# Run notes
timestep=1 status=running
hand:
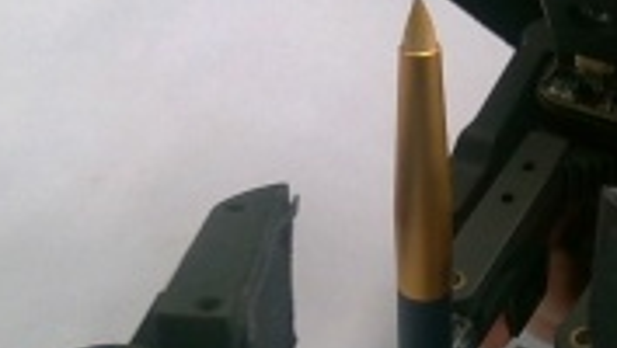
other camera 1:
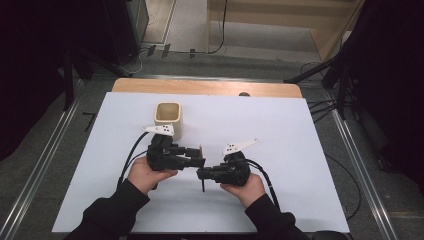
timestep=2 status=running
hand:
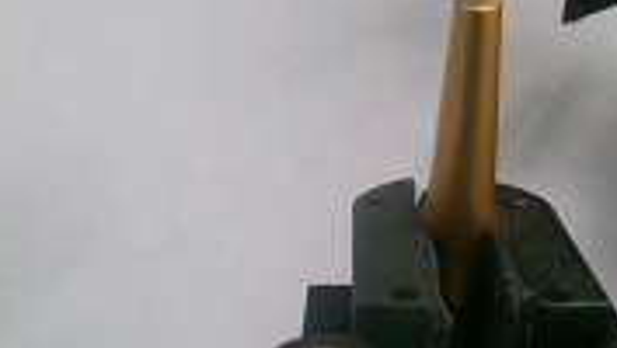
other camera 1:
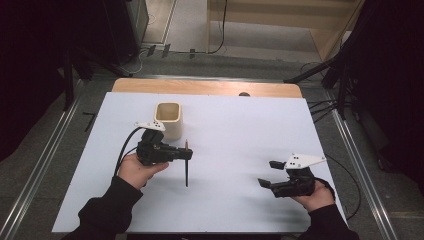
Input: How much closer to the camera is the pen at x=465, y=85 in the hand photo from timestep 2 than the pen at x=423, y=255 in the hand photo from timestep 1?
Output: 21 mm
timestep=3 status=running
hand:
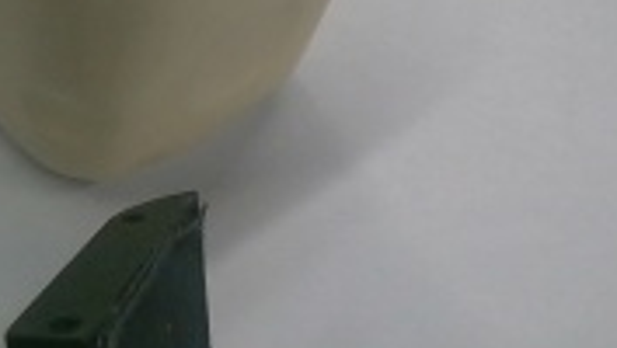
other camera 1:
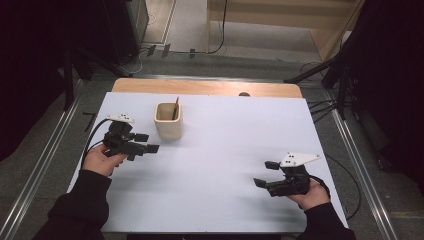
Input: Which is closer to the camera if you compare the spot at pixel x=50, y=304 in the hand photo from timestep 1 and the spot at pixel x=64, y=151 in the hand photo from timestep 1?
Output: the spot at pixel x=50, y=304 in the hand photo from timestep 1
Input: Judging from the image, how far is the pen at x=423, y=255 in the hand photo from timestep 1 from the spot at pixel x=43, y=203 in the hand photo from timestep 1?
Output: about 173 mm
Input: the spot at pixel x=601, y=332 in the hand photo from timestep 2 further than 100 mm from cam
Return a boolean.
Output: false
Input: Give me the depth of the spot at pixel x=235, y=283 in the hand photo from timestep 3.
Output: about 187 mm
